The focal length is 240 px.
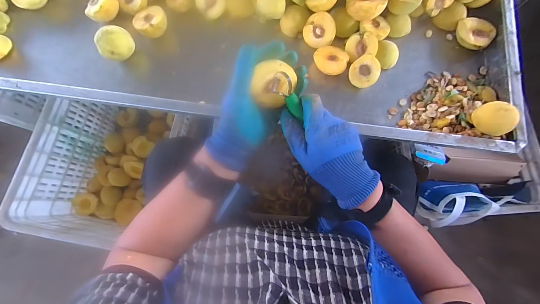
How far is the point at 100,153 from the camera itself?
852 mm

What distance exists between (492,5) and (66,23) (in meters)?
0.971

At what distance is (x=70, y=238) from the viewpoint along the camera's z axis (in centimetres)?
57.7

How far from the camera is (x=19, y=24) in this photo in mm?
563

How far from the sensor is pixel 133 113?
0.884m

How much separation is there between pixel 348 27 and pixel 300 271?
514 millimetres

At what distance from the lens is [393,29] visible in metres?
0.551

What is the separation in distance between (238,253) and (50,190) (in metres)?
0.718

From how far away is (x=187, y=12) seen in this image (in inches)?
21.74

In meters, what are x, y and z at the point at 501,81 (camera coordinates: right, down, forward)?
(0.482, -0.147, 0.508)

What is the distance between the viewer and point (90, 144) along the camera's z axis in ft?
2.634

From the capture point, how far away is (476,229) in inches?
43.69

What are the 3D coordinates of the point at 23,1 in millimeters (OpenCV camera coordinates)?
(-552, -337, 547)

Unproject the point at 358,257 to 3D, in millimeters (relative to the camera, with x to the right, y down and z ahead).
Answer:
(102, 121, 281)

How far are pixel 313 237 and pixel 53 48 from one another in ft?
2.240

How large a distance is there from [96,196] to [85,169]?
102mm

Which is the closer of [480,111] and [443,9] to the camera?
[480,111]

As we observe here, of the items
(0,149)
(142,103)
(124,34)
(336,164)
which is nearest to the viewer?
(336,164)

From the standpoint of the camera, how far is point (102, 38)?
481 mm

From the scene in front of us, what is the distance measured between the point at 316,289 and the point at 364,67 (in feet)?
1.390

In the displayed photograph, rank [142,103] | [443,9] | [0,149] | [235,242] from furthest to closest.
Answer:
[0,149] > [443,9] > [142,103] > [235,242]

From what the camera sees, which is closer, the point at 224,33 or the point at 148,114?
the point at 224,33

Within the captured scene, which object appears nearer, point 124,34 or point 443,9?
point 124,34
